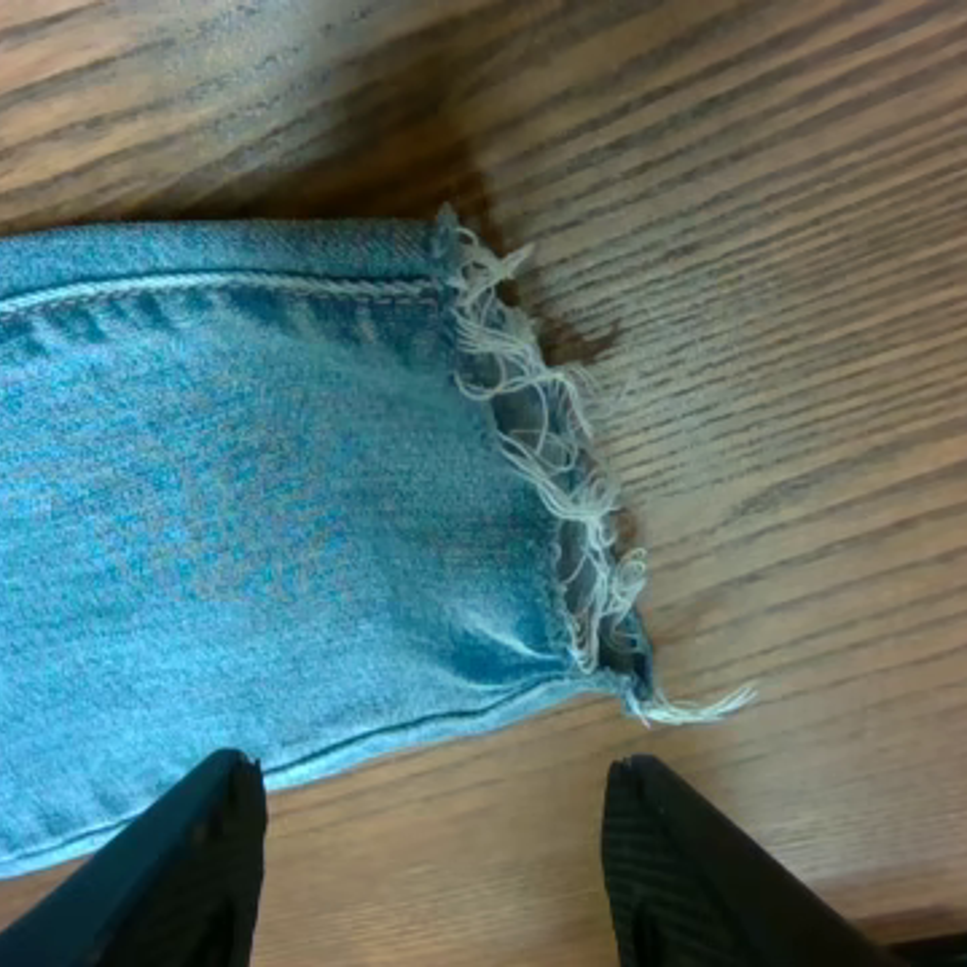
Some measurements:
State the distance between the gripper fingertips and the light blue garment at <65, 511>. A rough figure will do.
4 in

